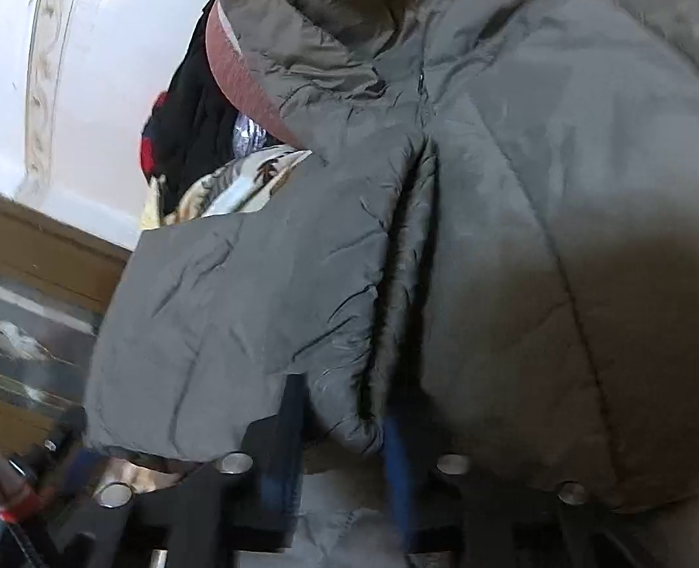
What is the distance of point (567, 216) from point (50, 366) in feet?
4.18

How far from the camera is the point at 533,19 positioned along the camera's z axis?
159 millimetres

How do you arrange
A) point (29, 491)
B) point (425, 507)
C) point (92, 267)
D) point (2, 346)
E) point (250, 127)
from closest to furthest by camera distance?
point (425, 507), point (29, 491), point (250, 127), point (2, 346), point (92, 267)

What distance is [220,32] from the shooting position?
15.97 inches

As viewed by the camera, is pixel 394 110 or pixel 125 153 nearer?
pixel 394 110

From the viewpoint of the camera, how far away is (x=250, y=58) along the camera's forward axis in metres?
0.28

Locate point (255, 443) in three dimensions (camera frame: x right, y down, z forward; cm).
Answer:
(-2.2, 3.8, 8.9)

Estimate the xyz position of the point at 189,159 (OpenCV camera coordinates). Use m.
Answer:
(-0.271, -0.212, 0.619)

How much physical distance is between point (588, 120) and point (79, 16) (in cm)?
90.5

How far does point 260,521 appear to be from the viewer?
0.07m

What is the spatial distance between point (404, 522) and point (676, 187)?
0.10 m

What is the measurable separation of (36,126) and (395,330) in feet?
3.90

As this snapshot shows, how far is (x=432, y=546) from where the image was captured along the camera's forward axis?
0.214ft

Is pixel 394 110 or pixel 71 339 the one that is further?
pixel 71 339

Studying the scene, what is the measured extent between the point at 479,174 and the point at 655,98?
0.230 ft

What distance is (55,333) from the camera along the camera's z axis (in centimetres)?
95.6

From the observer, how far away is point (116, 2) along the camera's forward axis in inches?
20.76

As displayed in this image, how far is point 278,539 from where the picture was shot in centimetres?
6.6

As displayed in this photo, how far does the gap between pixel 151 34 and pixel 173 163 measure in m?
0.28

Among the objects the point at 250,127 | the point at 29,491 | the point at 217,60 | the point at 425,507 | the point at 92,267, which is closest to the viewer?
the point at 425,507

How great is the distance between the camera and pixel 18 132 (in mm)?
795

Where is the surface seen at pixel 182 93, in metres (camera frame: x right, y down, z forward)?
(-0.287, -0.331, 0.593)

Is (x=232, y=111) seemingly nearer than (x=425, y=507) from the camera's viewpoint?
No
